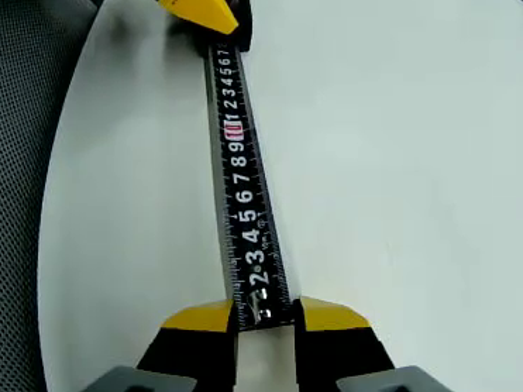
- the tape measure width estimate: 2.4 centimetres
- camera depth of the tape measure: 12.7 centimetres
